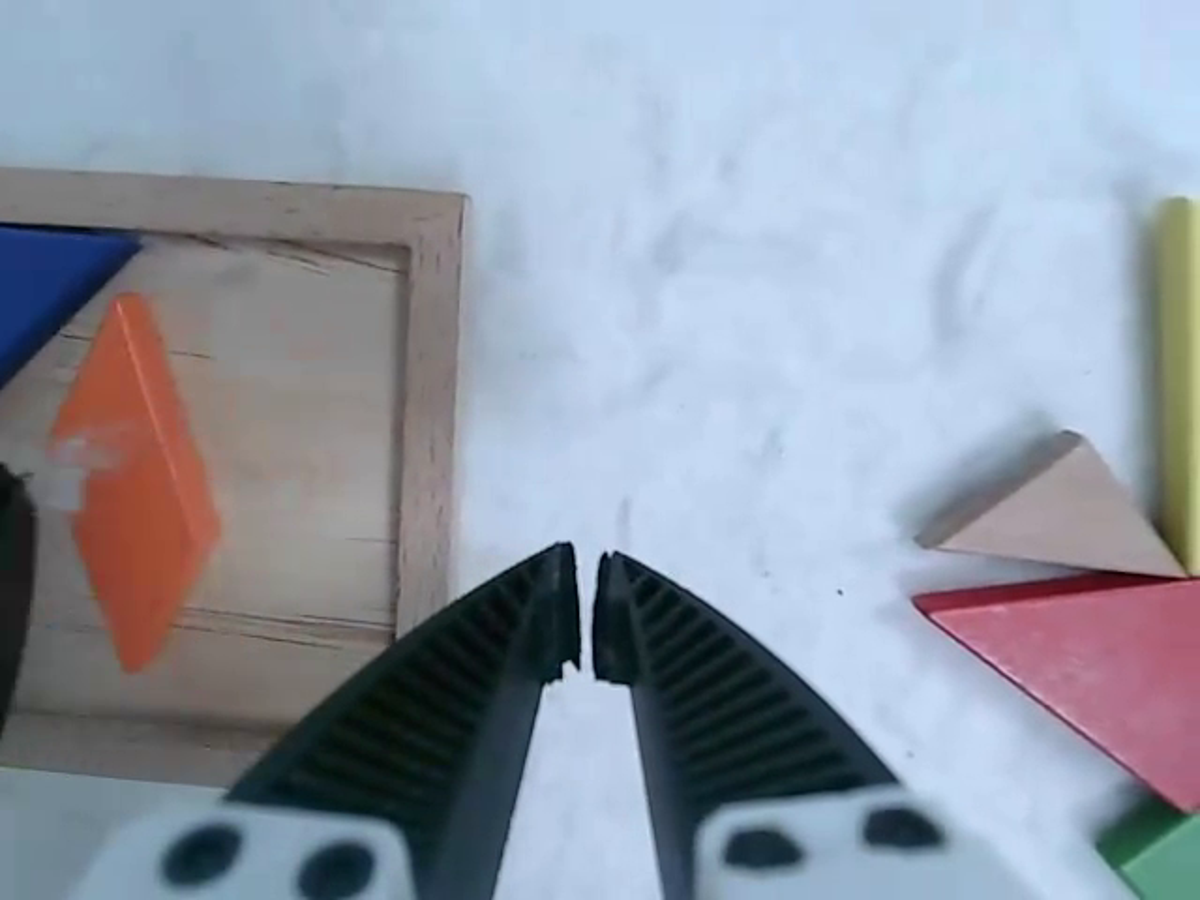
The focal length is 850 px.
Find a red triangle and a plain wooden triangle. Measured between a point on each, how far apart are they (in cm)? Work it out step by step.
Red triangle: at (1097, 664), depth ≈ 15.7 cm
Plain wooden triangle: at (1060, 516), depth ≈ 15.1 cm
Offset across the image ≈ 3.0 cm
Depth offset = 15.7 - 15.1 = 0.6 cm
Straight-line distance = sqrt(offset across the image^2 + depth offset^2) = sqrt(3.0^2 + 0.6^2) = 3.1 cm
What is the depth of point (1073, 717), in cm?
15.9
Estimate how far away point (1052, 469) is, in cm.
14.9
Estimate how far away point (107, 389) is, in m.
0.17
